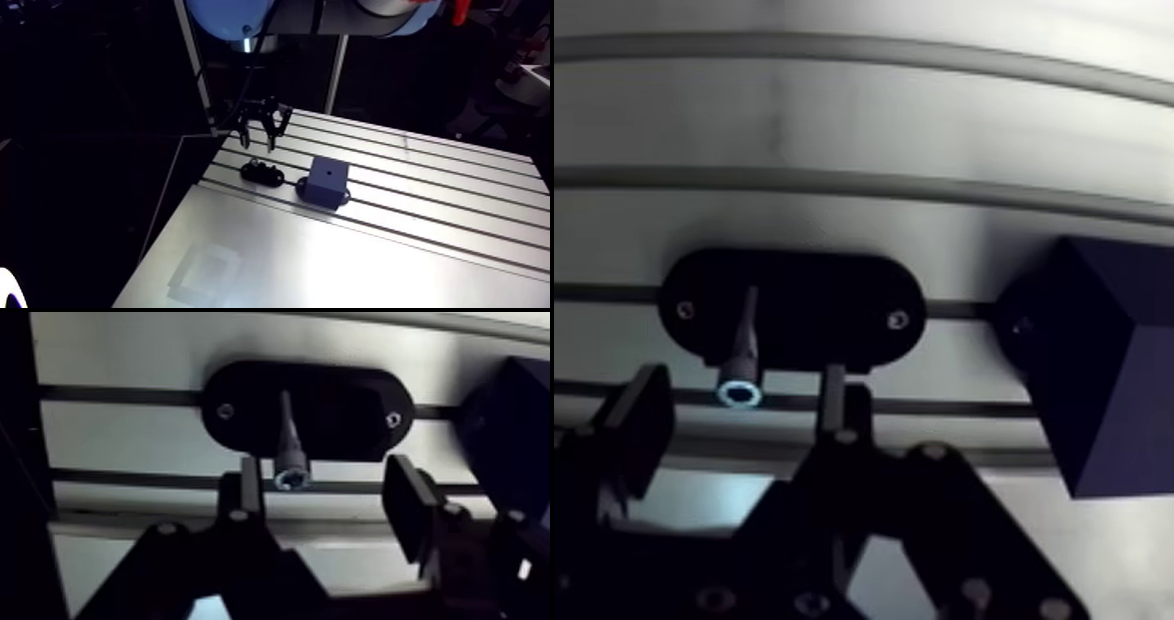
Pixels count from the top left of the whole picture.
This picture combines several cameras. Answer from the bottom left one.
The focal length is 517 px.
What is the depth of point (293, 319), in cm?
22.8
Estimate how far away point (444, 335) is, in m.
0.233
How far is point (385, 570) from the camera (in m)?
0.299
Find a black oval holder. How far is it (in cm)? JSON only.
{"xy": [340, 410], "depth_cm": 23.6}
